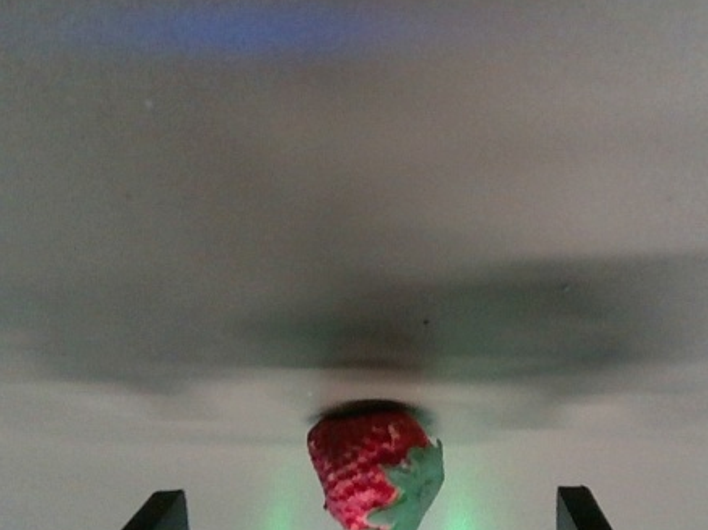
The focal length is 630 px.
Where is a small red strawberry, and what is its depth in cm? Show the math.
Location: (375, 459)
Opposite edges: (323, 489), (442, 454)
Size in the image = √((442 − 323)² + (489 − 454)²) = 124 px
True size ≈ 3.1 cm
Depth = focal length × true size ÷ size in the image = 630 × 3.1 ÷ 124 = 15.8 cm
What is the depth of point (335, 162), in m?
0.095
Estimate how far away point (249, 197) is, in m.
0.103
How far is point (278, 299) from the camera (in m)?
0.126
